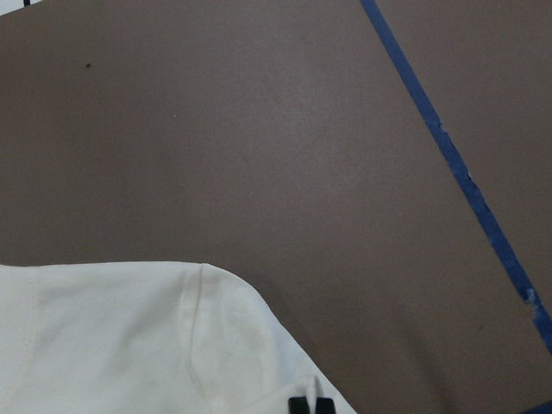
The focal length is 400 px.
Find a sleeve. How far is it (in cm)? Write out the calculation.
Location: (250, 366)
Opposite edges: (206, 398), (286, 332)
Apparent size = sqrt((286 - 206)^2 + (398 - 332)^2) = 104 px
True size: about 6.0 cm
Depth = focal length * true size / apparent size = 400 * 6.0 / 104 = 23.1 cm
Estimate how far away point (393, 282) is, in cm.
24.2
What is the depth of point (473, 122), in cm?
26.9
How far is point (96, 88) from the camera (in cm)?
29.8
